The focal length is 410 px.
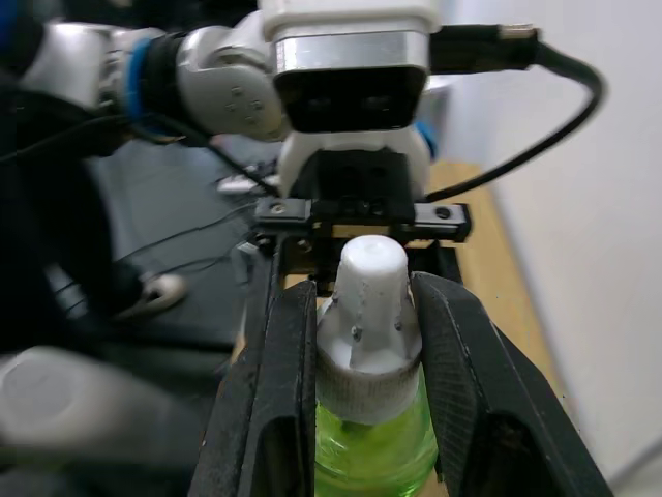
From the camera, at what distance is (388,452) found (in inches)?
4.29

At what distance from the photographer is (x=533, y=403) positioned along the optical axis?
6.1 cm

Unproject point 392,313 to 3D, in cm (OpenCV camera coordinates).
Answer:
(1.3, 1.3, 8.4)

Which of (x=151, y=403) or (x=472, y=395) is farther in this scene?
(x=151, y=403)

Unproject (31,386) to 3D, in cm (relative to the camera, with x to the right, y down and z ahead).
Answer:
(-25.7, 11.6, 34.5)

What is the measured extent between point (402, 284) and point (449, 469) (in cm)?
3.5

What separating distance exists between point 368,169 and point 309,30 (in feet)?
0.213

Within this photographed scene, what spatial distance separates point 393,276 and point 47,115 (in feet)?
0.887

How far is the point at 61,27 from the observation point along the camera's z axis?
0.803ft

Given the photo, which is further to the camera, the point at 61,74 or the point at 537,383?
the point at 61,74

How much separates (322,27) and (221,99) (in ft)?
0.456

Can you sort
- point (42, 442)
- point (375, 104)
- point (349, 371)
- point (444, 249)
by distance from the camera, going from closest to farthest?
point (349, 371), point (375, 104), point (444, 249), point (42, 442)

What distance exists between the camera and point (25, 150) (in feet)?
0.838

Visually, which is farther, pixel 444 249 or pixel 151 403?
pixel 151 403

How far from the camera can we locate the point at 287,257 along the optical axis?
0.143 meters

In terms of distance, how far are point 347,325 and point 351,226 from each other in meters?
0.058

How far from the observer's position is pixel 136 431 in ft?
1.285

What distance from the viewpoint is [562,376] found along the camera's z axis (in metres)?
0.343

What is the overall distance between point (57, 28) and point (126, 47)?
0.046m

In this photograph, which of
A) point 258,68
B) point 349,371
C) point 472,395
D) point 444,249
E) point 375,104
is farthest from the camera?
point 258,68

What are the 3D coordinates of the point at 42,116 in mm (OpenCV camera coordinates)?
(-181, -84, 251)

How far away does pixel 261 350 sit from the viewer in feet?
0.232

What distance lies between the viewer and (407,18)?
9.7 centimetres
